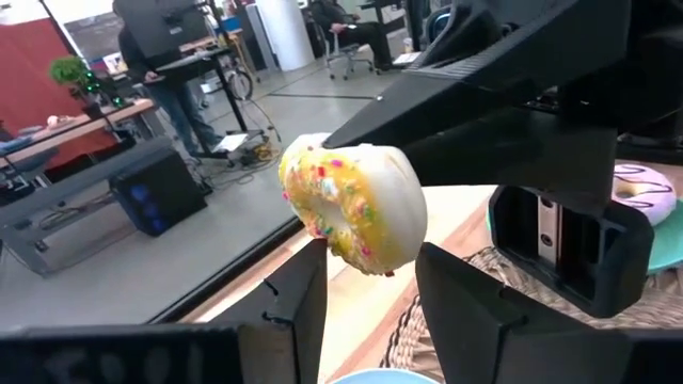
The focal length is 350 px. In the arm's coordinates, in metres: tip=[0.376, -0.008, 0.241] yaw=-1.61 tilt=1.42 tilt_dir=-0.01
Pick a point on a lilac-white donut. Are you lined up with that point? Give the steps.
Lilac-white donut: pixel (642, 192)
Where the gripper would land if lowered straight down: (376, 255)
Offset right in the picture ≈ 0.300 m
Offset up in the picture ≈ 0.255 m
Picture right, in the arm's axes = (cos(yaw), sin(yaw)) = (cos(-1.61), sin(-1.61)) = (-0.039, -0.999)
Picture up, in the arm's axes = (-sin(yaw), cos(yaw)) = (0.999, -0.039)
Move = offset right * picture right + offset up * picture up = 0.300 * (-0.039, -0.999) + 0.255 * (0.999, -0.039) = (0.243, -0.310) m
Goal = tip + move = (0.376, -0.008) + (0.243, -0.310) = (0.619, -0.318) m
Length of the move = sqrt(0.243^2 + (-0.310)^2) = 0.394 m
Lined up (within 0.02 m)? 0.394 >= 0.02, so no
